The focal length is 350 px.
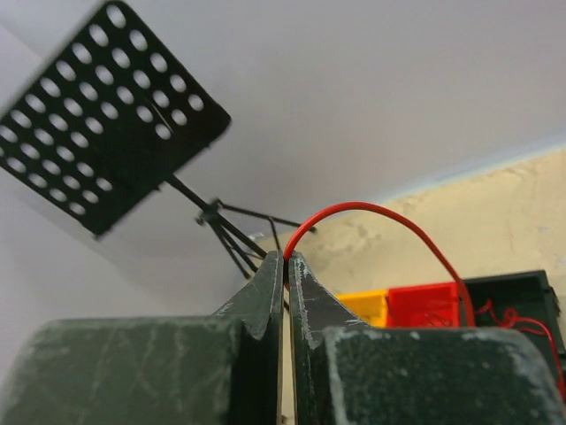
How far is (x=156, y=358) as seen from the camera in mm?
31

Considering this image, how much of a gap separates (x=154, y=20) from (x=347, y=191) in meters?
0.593

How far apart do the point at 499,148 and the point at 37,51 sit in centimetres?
108.0

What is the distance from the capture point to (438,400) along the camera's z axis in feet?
0.095

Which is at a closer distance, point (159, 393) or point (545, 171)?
point (159, 393)

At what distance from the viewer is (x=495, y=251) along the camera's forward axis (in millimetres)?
632

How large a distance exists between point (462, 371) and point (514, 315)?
629mm

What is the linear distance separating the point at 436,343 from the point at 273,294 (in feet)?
0.219

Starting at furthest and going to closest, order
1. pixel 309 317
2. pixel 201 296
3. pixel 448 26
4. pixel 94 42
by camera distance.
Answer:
1. pixel 201 296
2. pixel 448 26
3. pixel 94 42
4. pixel 309 317

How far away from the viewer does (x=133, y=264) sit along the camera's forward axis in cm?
87.8

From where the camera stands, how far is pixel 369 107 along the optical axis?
745 mm

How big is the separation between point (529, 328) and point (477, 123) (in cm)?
41.3

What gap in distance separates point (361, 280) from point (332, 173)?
0.938 feet

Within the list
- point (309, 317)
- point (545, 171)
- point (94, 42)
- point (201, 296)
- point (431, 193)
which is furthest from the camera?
point (201, 296)

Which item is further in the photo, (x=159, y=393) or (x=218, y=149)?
(x=218, y=149)

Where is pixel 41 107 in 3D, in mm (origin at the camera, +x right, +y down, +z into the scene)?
(-434, -192, 599)

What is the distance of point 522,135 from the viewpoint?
2.329ft

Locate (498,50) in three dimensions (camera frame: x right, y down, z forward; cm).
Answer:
(36.9, -29.7, 60.8)

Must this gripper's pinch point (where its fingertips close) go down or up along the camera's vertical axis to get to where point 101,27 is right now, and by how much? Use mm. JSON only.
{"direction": "up", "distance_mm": 317}

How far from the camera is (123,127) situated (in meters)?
0.631

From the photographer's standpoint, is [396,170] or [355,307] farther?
[396,170]

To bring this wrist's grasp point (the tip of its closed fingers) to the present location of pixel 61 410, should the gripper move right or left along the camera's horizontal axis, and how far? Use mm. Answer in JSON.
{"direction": "left", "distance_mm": 18}

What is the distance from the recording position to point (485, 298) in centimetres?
56.0

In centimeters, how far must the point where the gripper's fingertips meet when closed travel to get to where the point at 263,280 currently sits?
4.3

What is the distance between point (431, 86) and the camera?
68.1 centimetres

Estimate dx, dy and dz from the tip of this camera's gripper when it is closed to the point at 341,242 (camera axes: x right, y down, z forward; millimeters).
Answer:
(135, 45, 750)

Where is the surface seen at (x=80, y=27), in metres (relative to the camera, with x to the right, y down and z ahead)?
(-0.330, -0.298, 0.540)
